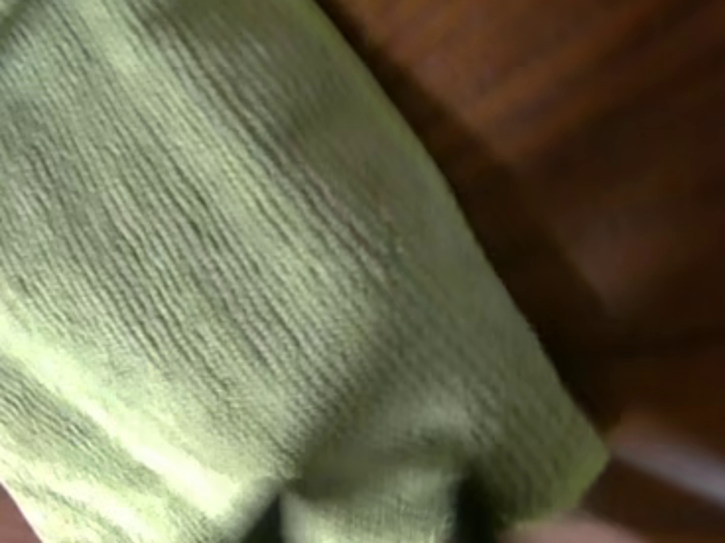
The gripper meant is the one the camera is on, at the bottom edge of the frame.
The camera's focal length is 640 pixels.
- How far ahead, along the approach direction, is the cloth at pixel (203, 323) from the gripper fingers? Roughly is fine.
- 2 cm
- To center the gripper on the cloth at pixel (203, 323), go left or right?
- Left
